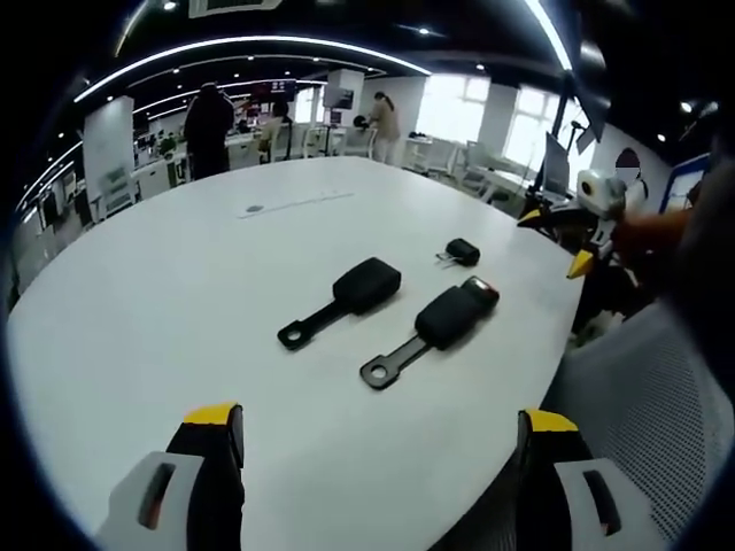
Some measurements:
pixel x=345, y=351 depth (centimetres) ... 23.7
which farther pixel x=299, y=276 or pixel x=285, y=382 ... pixel x=299, y=276
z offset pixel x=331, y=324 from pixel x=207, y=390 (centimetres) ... 8.8
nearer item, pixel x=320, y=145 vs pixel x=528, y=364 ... pixel x=528, y=364
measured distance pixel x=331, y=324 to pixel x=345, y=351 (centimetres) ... 3.9
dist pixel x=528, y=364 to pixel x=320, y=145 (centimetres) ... 402.2
